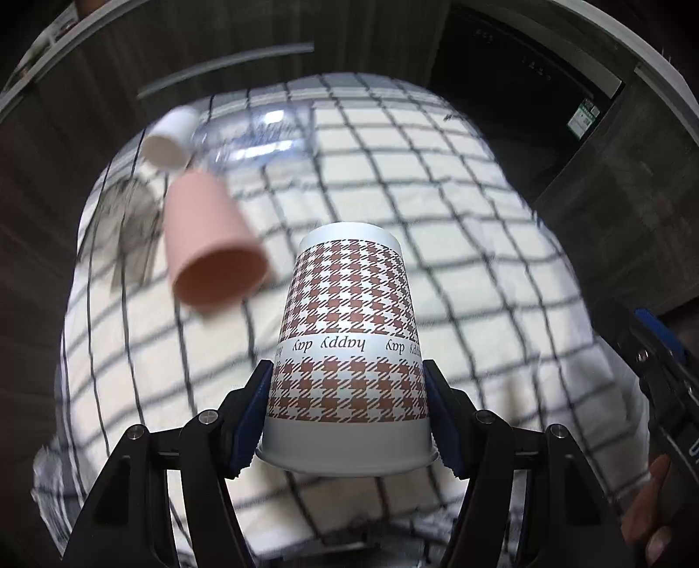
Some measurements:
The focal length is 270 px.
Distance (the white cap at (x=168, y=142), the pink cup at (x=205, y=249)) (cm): 19
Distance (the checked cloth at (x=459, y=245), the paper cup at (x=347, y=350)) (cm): 19
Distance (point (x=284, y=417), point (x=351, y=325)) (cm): 4
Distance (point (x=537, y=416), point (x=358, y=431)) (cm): 21
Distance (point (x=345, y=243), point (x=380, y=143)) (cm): 24
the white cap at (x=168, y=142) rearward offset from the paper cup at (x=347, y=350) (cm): 12
